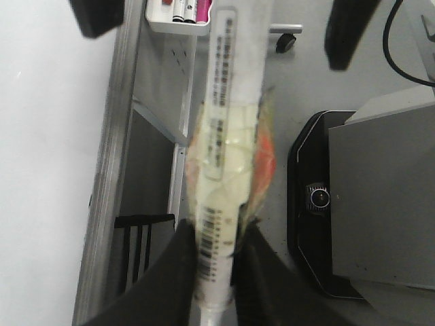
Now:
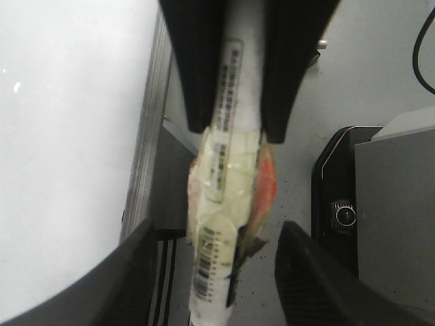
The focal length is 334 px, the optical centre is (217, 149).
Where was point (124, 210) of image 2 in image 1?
[91, 195]
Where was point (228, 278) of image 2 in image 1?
moved
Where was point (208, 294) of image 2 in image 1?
moved
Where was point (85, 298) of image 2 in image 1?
on the gripper
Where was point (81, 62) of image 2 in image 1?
[39, 38]
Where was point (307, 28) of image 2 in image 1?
moved
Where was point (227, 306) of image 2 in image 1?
moved
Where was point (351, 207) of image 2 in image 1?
[325, 189]
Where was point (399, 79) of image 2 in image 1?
[372, 64]
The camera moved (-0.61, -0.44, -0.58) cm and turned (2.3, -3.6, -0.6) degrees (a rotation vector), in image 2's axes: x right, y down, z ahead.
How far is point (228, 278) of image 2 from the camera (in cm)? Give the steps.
In image 1: it moved, so can't triangulate
Estimated depth ~ 9.9 cm
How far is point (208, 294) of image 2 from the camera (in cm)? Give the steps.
In image 1: it moved, so can't triangulate
Estimated depth ~ 10.1 cm
